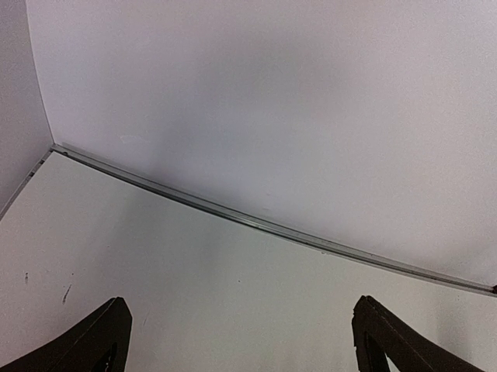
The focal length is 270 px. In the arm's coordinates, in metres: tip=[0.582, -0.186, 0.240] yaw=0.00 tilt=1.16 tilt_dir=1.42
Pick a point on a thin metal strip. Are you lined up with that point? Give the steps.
Thin metal strip: pixel (324, 246)
Where the gripper would land if lowered straight down: (178, 347)
Offset right in the image ≈ 0.221 m
Offset up in the image ≈ 0.165 m
Image right, in the arm's axes = (cos(yaw), sin(yaw)) = (cos(0.00), sin(0.00)) = (1.000, 0.000)
Image up, in the arm's axes = (-sin(yaw), cos(yaw)) = (0.000, 1.000)
Move = offset right · image right + offset up · image up = 0.221 · (1.000, 0.000) + 0.165 · (0.000, 1.000) = (0.221, 0.165) m
Goal = tip + move = (0.582, -0.186) + (0.221, 0.165) = (0.803, -0.021) m
Distance to move = √(0.221² + 0.165²) = 0.276 m
Lined up (within 0.02 m)? 0.276 ≥ 0.02, so no
